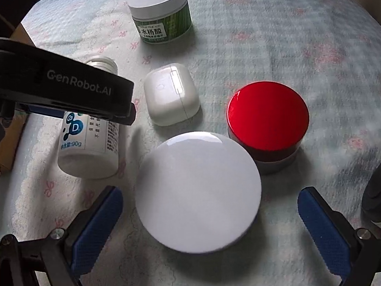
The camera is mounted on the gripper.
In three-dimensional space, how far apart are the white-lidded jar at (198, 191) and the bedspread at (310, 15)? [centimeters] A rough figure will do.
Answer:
26 centimeters
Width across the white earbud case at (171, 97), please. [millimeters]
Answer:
42 millimeters
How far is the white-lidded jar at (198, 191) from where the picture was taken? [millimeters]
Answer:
101 millimeters
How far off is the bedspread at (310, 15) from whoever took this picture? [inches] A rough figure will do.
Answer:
9 inches
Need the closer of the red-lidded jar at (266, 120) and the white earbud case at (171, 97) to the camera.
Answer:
the red-lidded jar
